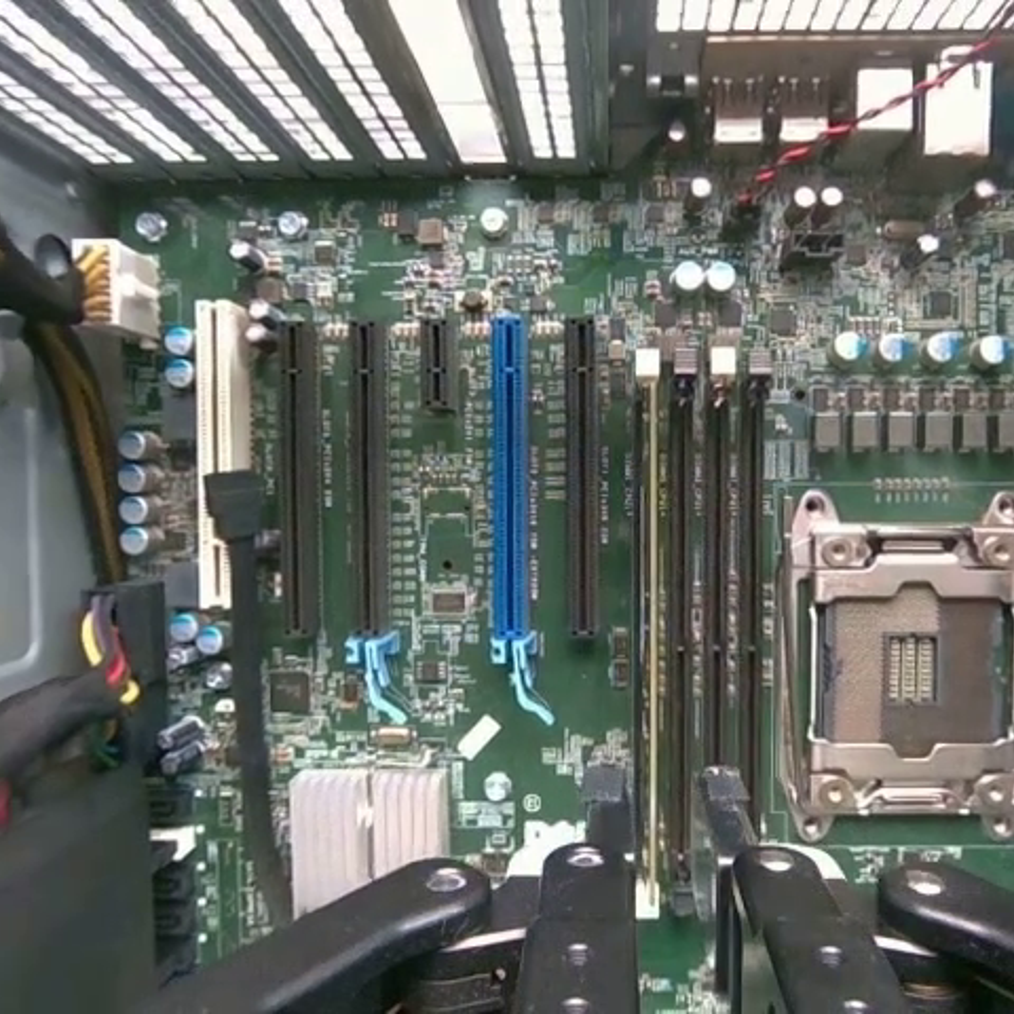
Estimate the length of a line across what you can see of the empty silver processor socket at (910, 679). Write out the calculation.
Real span ≈ 8.4 cm
Edge pixels: (909, 524), (912, 813)
Apparent span = √((912 − 909)² + (813 − 524)²) = 289 px
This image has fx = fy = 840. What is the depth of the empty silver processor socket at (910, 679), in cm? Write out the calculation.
Distance from the camera = focal length × real span ÷ apparent span = 840 × 8.4 ÷ 289 = 24.4 cm
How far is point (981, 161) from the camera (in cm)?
21.5
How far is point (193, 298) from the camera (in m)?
0.24
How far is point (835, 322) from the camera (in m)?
0.24
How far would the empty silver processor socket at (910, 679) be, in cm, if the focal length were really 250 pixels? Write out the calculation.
Distance from the camera = focal length × real span ÷ apparent span = 250 × 8.4 ÷ 289 = 7.3 cm
